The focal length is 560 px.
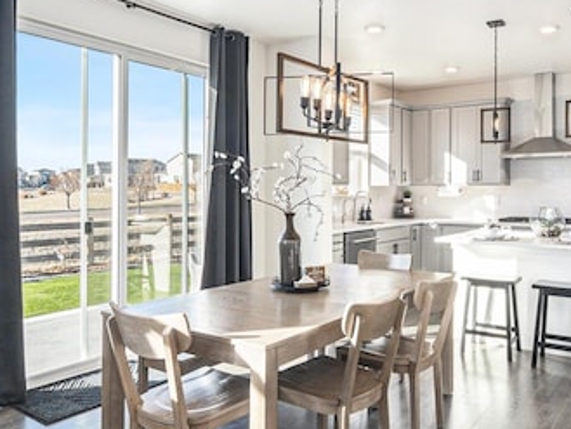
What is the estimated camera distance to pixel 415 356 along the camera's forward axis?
9.12ft

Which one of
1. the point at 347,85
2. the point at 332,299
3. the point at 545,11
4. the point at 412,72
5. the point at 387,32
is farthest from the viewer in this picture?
the point at 412,72

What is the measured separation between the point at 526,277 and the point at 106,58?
3.71m

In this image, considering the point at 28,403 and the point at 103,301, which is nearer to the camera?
the point at 28,403

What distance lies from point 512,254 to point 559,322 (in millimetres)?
649

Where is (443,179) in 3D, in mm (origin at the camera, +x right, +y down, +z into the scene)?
(2095, -459, 7141)

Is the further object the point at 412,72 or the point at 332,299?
the point at 412,72

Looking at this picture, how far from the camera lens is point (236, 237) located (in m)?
5.05

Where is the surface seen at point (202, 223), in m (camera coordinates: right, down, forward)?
(-0.71, 0.07, 5.03)

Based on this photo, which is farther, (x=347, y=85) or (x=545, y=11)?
(x=545, y=11)

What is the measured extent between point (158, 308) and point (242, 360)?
0.73 meters

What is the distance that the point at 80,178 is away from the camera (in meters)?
4.21

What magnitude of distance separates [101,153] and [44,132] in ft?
1.40

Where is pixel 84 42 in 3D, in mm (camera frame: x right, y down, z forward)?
(-1391, -1211, 4124)

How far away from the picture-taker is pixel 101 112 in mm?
4327

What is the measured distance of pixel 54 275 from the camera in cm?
416

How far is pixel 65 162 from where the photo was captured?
413 centimetres

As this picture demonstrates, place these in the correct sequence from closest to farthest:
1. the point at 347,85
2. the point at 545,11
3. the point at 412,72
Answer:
1. the point at 347,85
2. the point at 545,11
3. the point at 412,72

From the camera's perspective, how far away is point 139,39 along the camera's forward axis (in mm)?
4450

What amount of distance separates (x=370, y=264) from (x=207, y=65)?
2388 mm

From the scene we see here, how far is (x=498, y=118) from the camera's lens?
5000 mm

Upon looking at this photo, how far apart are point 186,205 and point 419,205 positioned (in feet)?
12.8

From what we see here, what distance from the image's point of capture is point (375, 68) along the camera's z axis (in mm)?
6404
